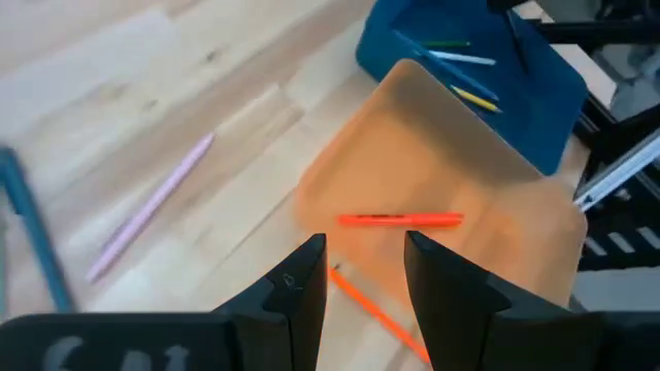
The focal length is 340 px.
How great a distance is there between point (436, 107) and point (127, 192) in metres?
0.30

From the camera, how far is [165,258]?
0.25 m

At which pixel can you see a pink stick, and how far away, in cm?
[150, 207], 25.8 cm

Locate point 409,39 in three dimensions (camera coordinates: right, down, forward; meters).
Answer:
(0.098, -0.190, 0.425)

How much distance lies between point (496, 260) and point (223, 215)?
0.29 metres

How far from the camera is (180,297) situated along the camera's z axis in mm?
249

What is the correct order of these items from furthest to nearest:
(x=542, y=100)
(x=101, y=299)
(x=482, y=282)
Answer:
(x=542, y=100), (x=101, y=299), (x=482, y=282)

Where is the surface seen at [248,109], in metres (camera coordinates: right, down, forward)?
(-0.081, -0.075, 0.317)

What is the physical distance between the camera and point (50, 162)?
246 millimetres

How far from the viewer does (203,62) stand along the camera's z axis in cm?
31.6

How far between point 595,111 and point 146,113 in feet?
1.94

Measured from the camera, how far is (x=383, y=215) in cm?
32.9

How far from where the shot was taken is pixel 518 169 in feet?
1.20

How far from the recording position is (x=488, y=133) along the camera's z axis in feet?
1.14

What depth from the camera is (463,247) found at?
1.165ft

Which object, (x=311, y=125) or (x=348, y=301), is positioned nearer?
(x=348, y=301)

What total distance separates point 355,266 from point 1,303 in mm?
251

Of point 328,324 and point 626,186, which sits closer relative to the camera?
point 328,324
